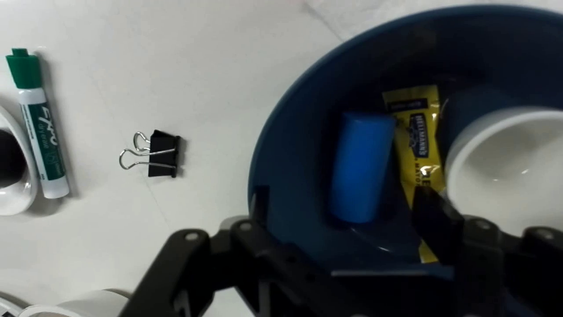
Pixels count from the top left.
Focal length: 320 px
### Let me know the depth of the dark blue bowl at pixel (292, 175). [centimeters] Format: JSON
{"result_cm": 18.4}

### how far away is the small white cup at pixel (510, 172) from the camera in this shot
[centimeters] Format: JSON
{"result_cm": 18.3}

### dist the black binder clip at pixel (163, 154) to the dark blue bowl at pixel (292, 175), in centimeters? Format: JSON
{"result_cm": 10.7}

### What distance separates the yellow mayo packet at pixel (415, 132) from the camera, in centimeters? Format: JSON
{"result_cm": 17.8}

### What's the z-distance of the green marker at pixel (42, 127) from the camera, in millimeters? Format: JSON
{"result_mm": 253}

